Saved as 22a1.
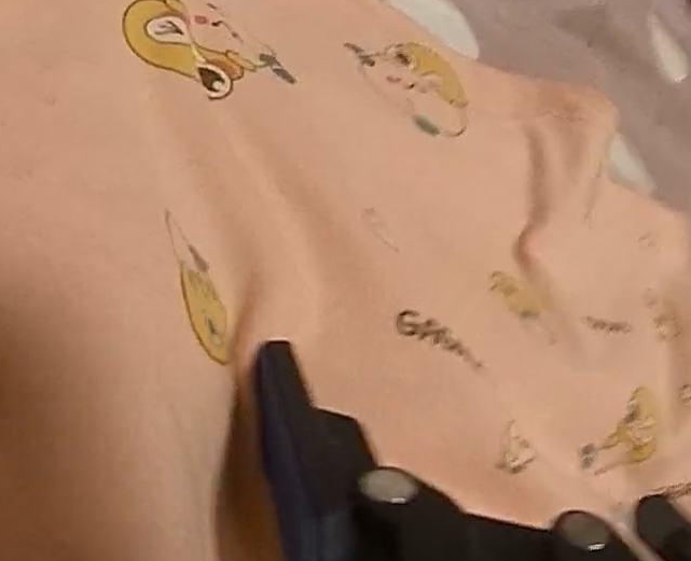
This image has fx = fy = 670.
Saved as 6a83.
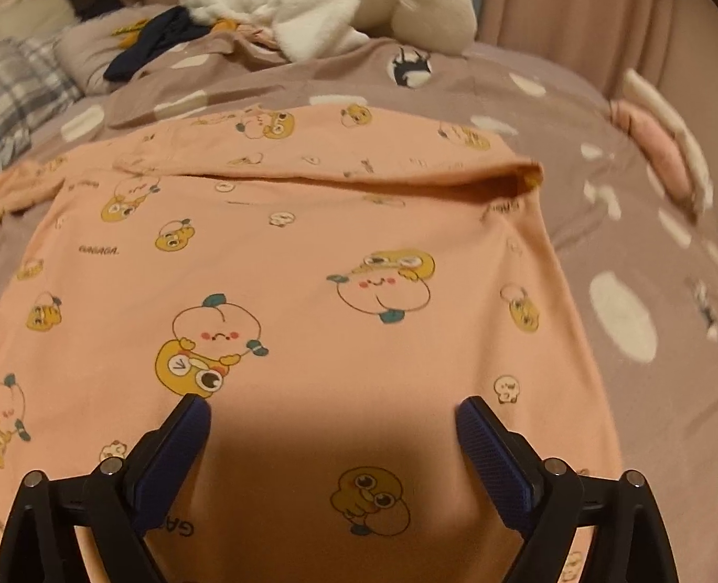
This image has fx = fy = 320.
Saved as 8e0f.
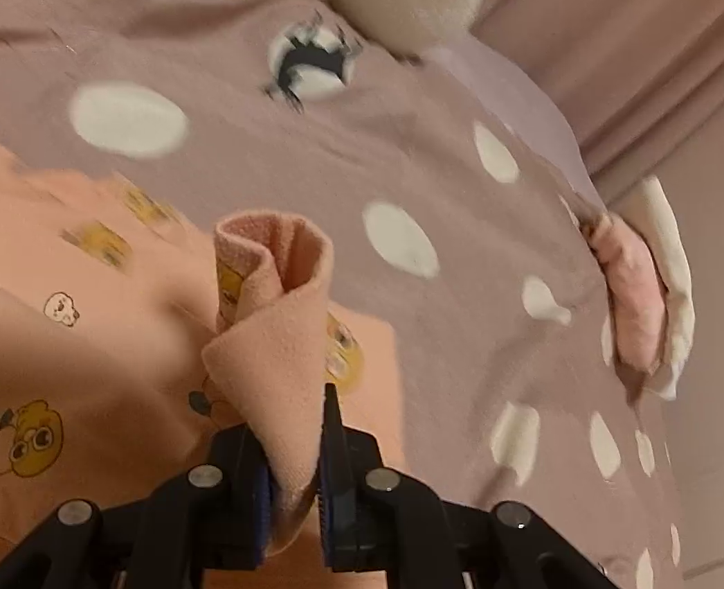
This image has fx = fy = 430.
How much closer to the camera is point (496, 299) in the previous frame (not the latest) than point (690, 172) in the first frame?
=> 0.372 m
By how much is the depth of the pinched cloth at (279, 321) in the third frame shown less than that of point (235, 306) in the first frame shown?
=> 0.030 m
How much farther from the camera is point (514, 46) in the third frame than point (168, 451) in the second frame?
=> 0.862 m
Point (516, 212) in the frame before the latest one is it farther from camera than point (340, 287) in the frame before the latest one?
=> yes
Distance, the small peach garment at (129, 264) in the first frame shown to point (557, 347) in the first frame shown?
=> about 0.135 m
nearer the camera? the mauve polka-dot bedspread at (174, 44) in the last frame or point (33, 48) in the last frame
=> point (33, 48) in the last frame
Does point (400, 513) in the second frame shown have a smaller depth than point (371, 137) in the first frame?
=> yes
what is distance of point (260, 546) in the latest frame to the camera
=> about 0.062 m
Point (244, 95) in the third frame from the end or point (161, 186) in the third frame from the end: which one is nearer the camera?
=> point (161, 186) in the third frame from the end
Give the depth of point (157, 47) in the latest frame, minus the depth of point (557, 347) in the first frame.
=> 0.032 m
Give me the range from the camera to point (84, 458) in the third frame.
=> about 0.087 m
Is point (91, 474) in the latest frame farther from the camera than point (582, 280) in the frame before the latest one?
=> no
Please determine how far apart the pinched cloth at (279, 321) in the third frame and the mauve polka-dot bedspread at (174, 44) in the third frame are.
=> about 0.251 m
